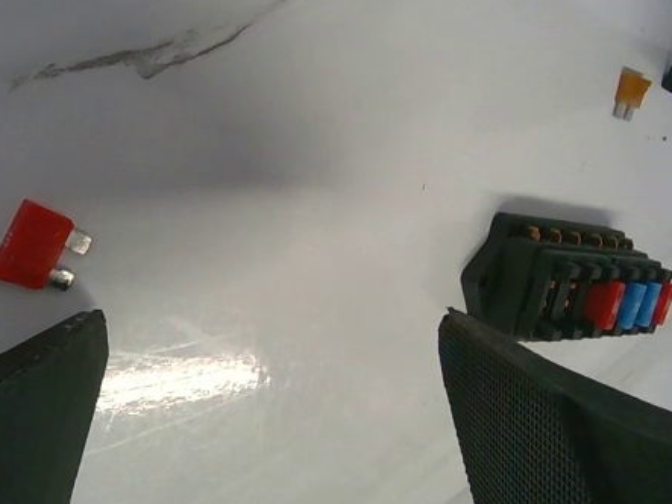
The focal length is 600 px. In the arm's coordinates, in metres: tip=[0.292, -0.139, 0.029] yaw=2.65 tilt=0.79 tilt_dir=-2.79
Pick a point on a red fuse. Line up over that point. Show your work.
Red fuse: pixel (37, 237)
Going straight down, the gripper lands at: (204, 289)
Gap right in the image: about -0.043 m
Gap up in the image: about 0.023 m
Image right, in the arm's axes = (cos(yaw), sin(yaw)) = (cos(2.65), sin(2.65)) = (-0.882, 0.472)
Image up, in the arm's axes = (-sin(yaw), cos(yaw)) = (-0.472, -0.882)
Move = gap right * image right + gap up * image up = -0.043 * (-0.882, 0.472) + 0.023 * (-0.472, -0.882) = (0.027, -0.041) m
Goal = tip + move = (0.292, -0.139) + (0.027, -0.041) = (0.319, -0.180) m
Length of the move = sqrt(0.027^2 + (-0.041)^2) = 0.049 m
Already lined up (within 0.02 m)? 0.049 >= 0.02, so no
